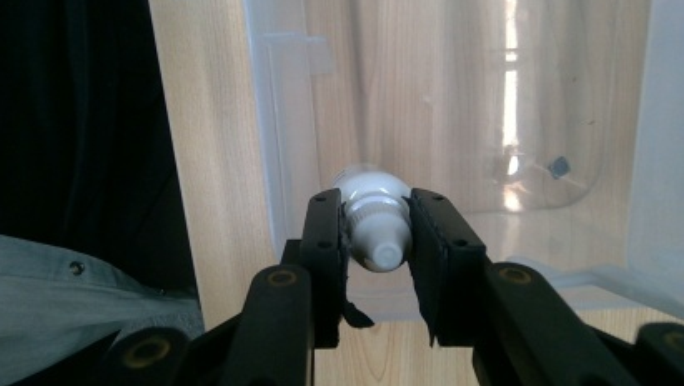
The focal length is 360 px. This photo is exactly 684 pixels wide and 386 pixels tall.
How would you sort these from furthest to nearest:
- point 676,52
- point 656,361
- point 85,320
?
point 85,320
point 676,52
point 656,361

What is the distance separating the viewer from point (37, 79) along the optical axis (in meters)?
0.210

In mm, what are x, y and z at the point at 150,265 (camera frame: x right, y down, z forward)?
(-176, 67, 332)

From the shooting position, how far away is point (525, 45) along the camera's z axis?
0.204 m

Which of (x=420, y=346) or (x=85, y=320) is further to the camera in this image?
(x=85, y=320)

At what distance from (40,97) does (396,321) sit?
0.261 metres

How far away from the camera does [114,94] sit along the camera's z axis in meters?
0.240

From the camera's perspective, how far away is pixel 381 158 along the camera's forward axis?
0.726 ft

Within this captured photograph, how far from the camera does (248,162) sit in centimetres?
22.5

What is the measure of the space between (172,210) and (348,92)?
7.43 inches

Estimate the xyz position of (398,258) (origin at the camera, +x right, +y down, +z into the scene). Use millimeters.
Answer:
(14, 16, 90)

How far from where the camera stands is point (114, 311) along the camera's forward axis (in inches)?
11.56

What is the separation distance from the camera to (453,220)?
0.086 m

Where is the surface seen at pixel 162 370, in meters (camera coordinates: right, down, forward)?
(-0.025, 0.025, 0.051)

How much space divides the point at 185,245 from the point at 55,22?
19.0 cm

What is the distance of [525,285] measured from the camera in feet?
0.216

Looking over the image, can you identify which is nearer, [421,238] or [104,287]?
[421,238]

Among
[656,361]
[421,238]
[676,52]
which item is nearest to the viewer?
[656,361]

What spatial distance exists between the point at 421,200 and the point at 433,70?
0.136 m

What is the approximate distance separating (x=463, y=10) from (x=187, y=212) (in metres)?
0.206

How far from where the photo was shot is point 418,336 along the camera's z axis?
0.248 m

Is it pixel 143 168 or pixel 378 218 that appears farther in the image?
pixel 143 168

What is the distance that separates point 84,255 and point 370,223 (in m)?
0.275
